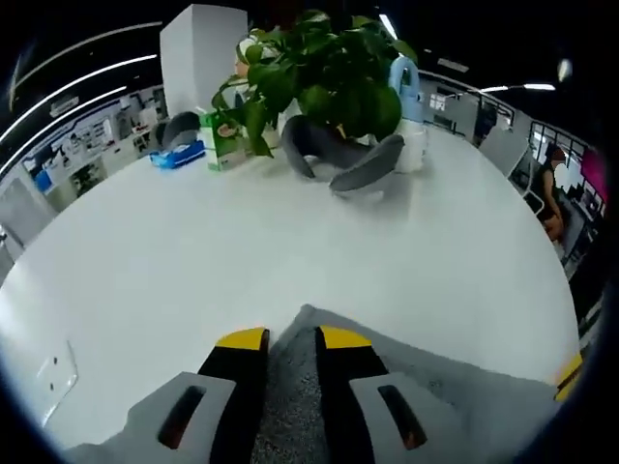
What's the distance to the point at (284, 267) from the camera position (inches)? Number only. 6.5
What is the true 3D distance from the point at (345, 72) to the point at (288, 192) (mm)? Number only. 191
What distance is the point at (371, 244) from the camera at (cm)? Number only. 18.6
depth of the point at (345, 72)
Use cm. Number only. 21.0
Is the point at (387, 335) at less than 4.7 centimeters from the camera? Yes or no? No
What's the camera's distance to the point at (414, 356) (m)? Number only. 0.100
